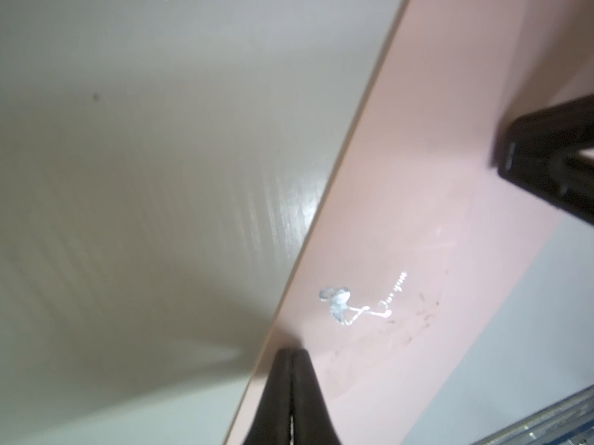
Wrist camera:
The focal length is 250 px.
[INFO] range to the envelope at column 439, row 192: 8 cm
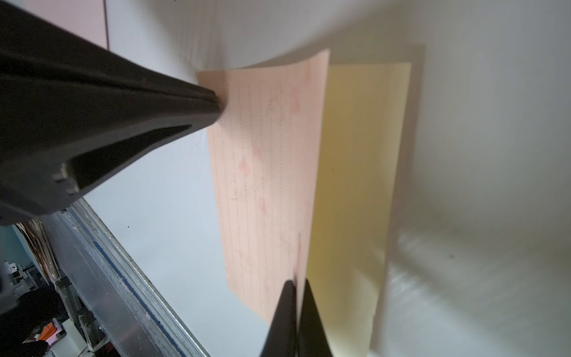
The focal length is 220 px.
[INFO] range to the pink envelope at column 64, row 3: 15 cm
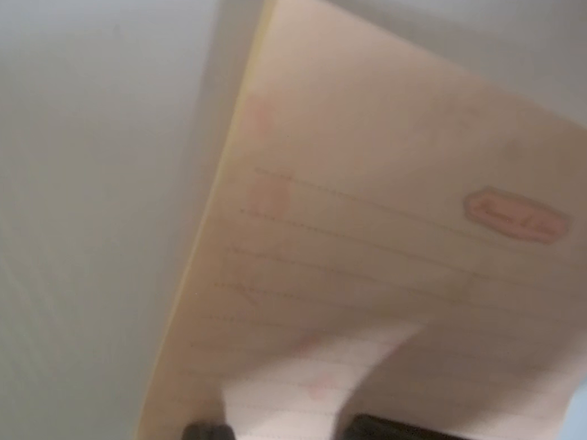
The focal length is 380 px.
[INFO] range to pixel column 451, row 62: 9 cm
